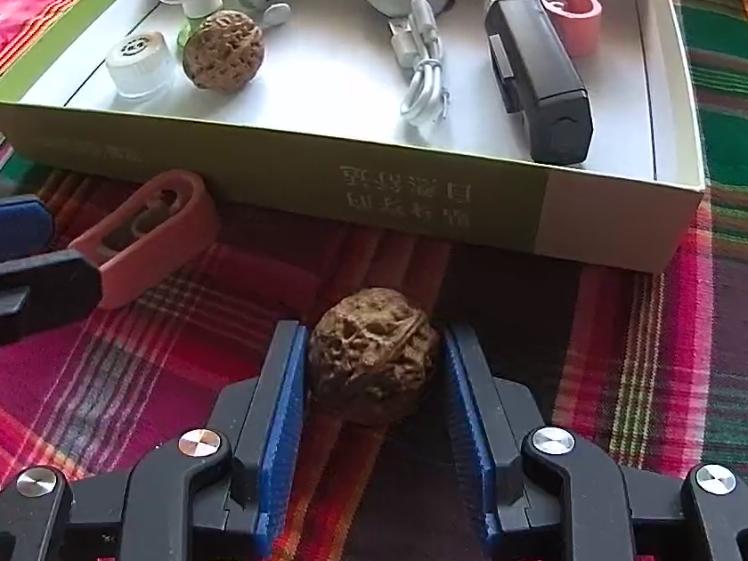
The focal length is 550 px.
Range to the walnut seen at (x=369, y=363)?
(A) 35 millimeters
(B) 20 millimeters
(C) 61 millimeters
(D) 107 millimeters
D
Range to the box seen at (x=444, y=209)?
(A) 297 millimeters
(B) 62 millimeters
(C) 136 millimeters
C
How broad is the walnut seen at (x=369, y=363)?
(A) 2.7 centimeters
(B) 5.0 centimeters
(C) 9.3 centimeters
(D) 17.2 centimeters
A
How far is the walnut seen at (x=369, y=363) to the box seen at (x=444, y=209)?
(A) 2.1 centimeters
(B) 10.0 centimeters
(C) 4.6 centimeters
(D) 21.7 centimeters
C
